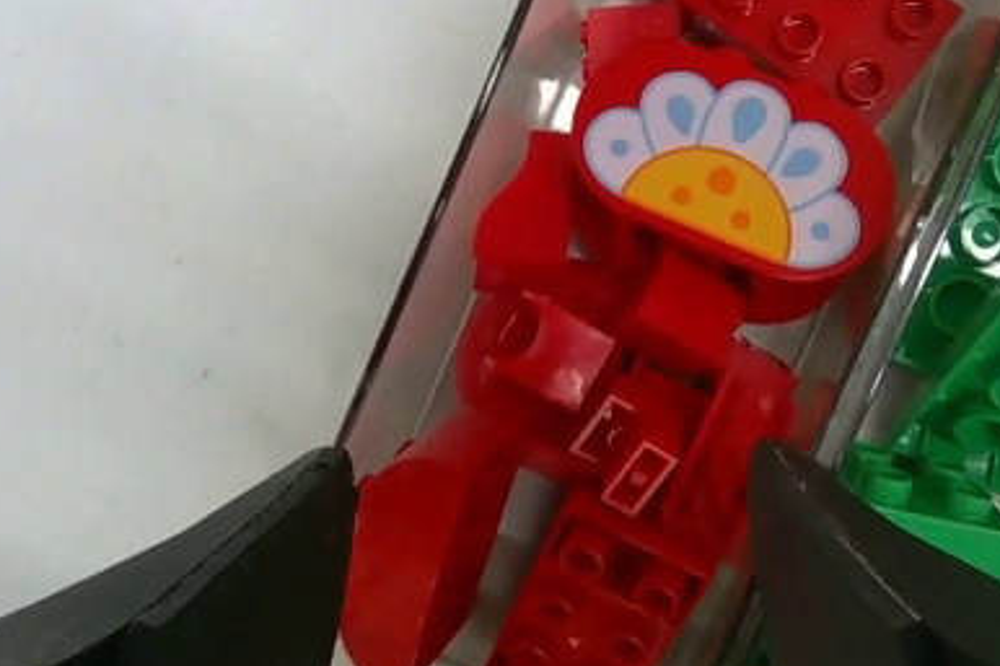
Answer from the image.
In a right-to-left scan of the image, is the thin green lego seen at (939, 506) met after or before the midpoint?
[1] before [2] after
1
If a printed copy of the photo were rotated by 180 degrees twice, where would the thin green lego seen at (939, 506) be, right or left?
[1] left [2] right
2
